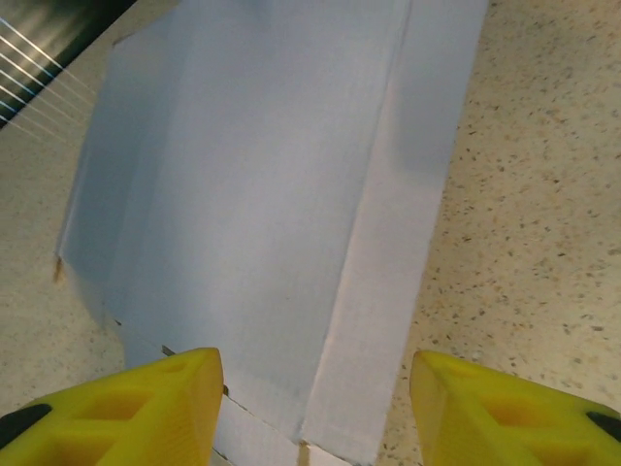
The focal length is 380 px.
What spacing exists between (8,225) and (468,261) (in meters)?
0.46

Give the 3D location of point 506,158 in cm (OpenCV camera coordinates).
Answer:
(11.1, -4.2, 21.2)

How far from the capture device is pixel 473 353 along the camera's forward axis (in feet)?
0.60

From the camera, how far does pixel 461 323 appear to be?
0.620 feet

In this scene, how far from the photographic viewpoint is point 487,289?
0.19 m

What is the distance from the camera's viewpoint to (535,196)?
0.649 feet

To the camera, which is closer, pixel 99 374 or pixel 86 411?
pixel 86 411

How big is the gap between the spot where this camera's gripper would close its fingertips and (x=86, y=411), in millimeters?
49

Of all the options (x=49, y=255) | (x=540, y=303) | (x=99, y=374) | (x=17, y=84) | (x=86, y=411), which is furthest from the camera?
(x=17, y=84)

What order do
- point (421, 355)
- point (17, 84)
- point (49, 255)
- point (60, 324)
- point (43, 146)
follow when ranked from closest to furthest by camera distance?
point (421, 355), point (60, 324), point (49, 255), point (43, 146), point (17, 84)

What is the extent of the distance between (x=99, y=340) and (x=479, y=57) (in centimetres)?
33.7

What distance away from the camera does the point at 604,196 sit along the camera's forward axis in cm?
18.4

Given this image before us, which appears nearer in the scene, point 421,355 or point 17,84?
point 421,355

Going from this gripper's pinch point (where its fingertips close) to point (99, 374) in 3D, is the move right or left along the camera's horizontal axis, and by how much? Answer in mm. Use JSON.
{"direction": "left", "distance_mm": 155}

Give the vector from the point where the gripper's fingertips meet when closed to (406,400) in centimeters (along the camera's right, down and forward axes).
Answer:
(4.6, 4.9, 9.3)

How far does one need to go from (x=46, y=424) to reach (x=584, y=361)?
194 mm

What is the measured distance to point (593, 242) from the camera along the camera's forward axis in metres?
0.18

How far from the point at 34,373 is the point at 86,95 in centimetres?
31.8

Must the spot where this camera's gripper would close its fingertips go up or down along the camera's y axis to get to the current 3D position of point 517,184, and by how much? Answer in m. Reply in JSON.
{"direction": "up", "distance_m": 0.060}

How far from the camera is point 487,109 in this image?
0.23 meters

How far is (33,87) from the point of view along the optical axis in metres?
0.53

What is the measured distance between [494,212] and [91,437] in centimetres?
20.2

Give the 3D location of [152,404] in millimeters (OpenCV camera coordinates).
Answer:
(-27, 30, 65)

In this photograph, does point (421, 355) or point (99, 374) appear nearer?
point (421, 355)

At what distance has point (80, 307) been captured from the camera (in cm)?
30.9

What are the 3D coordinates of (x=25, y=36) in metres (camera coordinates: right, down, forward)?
(-0.371, -0.255, 0.488)

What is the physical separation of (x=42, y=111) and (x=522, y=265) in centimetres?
56.9
